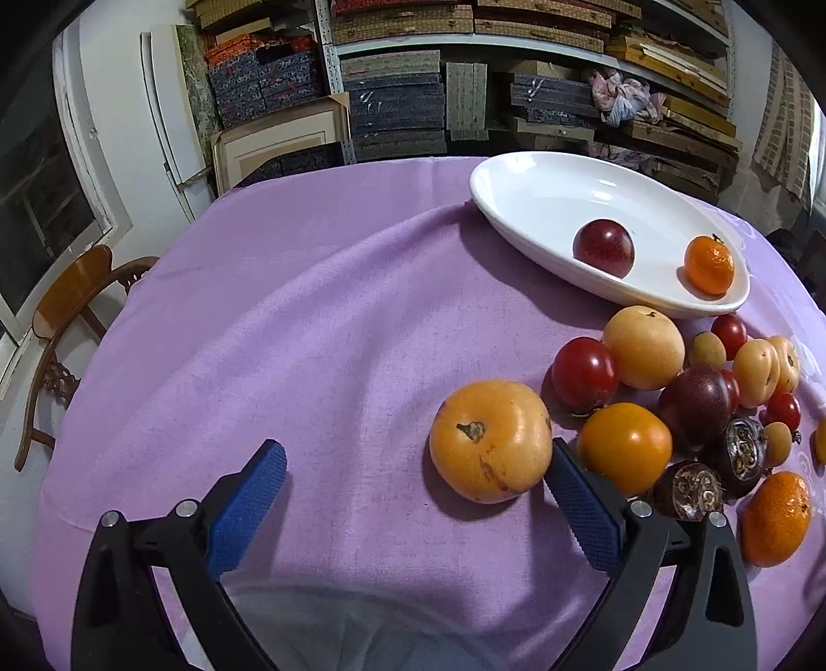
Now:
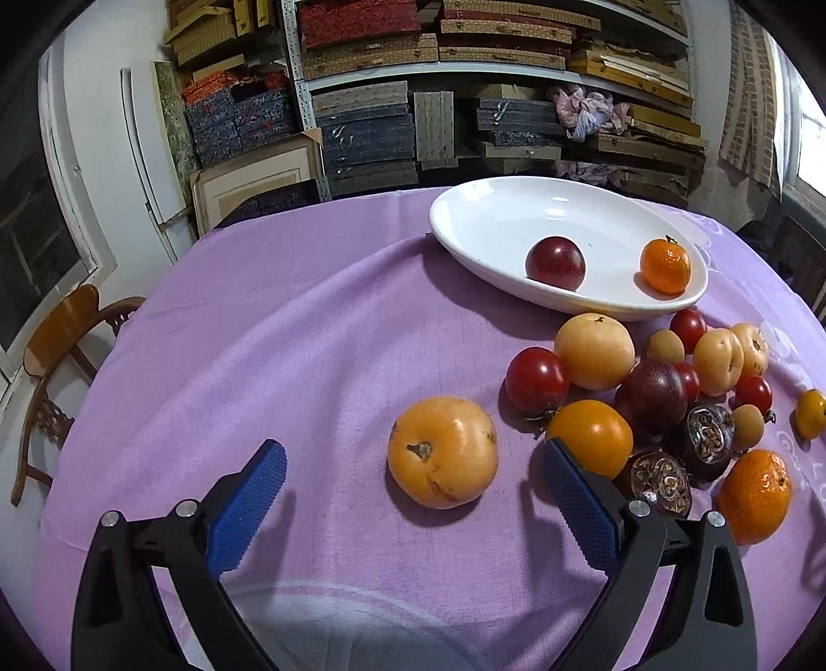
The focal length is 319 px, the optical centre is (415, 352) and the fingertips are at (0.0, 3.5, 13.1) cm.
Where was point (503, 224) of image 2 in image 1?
[546, 200]
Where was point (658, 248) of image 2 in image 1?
[704, 245]
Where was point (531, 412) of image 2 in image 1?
[577, 407]
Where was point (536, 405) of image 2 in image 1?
[583, 400]
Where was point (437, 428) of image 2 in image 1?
[492, 407]
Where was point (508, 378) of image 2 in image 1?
[555, 368]
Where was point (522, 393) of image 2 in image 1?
[569, 385]
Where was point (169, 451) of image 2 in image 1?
[176, 427]
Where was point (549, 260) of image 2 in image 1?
[600, 244]
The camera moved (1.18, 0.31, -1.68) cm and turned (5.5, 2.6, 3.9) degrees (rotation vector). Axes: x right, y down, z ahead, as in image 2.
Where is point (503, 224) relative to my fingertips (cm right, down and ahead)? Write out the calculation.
Same point in image 1: (546, 200)
Lens distortion: too large to triangulate
Depth ≈ 29.5 cm
Right of the camera ≈ 8.9 cm
Down from the camera ≈ -13.0 cm
Offset = (right, down, depth) - fingertips = (8.9, -13.0, 29.5) - (0.0, 3.5, 13.1) = (8.9, -16.5, 16.4) cm
Between the fingers? no
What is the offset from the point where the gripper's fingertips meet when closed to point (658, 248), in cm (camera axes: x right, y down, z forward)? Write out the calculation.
Same point in image 1: (704, 245)
Lens distortion: too large to triangulate
Depth ≈ 18.3 cm
Right of the camera ≈ 18.8 cm
Down from the camera ≈ -8.1 cm
Offset = (right, down, depth) - fingertips = (18.8, -8.1, 18.3) - (0.0, 3.5, 13.1) = (18.8, -11.6, 5.2) cm
Between the fingers? no
